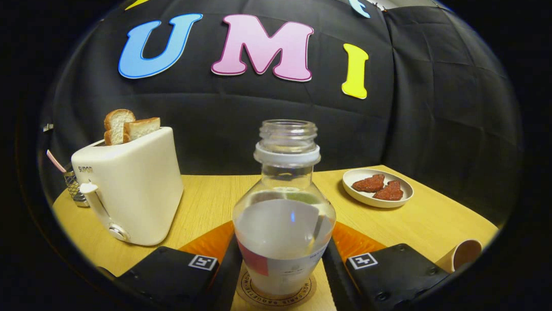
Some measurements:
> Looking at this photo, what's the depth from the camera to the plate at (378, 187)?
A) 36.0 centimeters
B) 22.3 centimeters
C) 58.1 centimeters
A
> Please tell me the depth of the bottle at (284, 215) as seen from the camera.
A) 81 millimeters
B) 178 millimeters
A
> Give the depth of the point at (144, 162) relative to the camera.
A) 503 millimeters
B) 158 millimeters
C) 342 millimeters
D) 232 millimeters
B
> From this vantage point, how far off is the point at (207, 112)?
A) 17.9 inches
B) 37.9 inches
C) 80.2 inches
A
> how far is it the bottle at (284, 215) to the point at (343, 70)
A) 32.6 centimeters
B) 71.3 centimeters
B
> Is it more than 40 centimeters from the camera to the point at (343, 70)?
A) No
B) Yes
B
